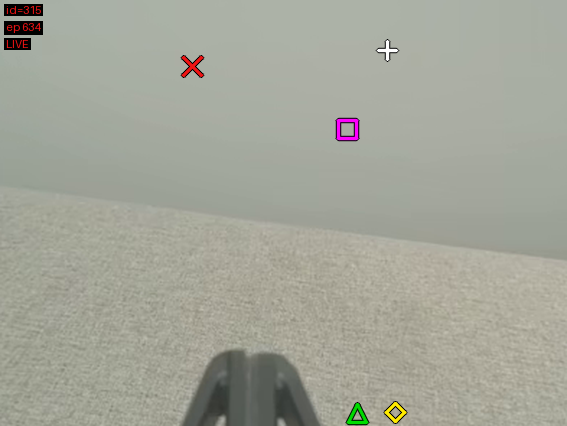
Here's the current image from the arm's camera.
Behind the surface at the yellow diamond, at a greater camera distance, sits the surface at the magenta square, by 35.1 cm.
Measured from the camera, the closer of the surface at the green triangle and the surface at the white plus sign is the surface at the green triangle.
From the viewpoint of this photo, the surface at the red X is 64.6 cm away.
